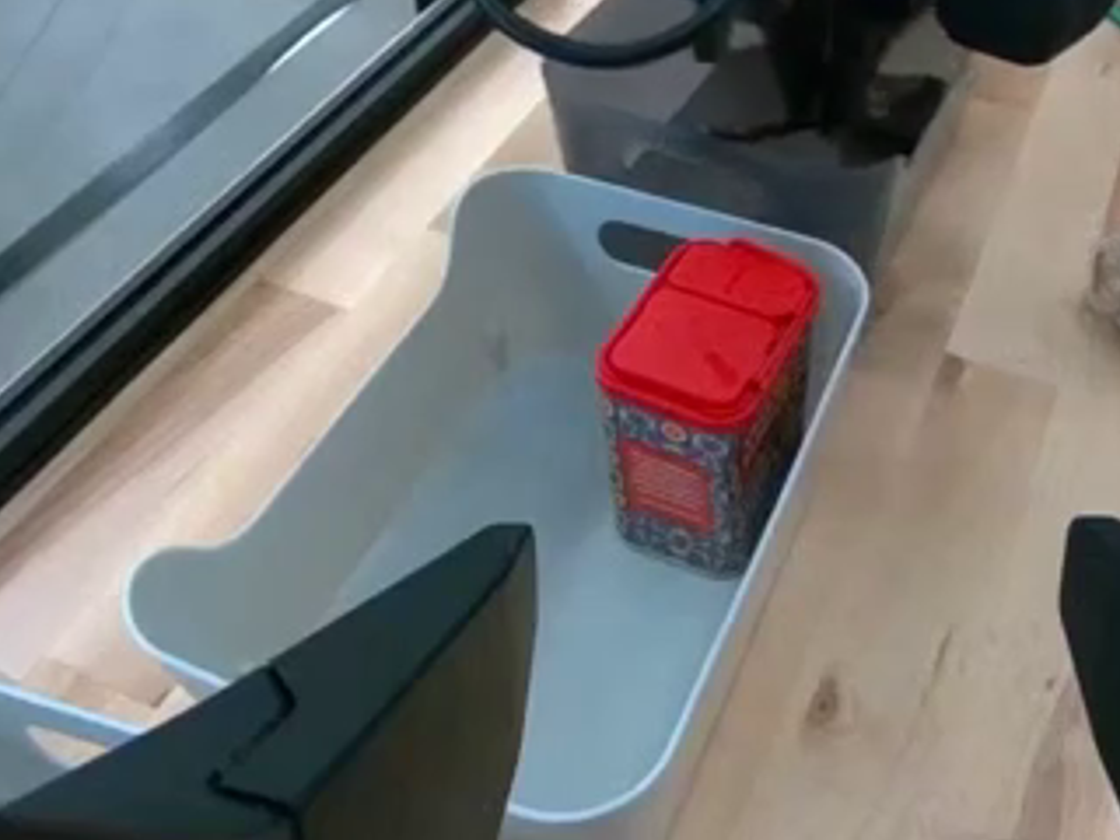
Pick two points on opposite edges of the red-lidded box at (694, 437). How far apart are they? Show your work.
True span ~ 10.0 cm
Edge pixels: (679, 561), (720, 242)
Span in the image = sqrt((720 - 679)**2 + (561 - 242)**2) = 322 px
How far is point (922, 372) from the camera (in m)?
0.427
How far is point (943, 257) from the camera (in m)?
0.472
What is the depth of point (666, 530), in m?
0.348
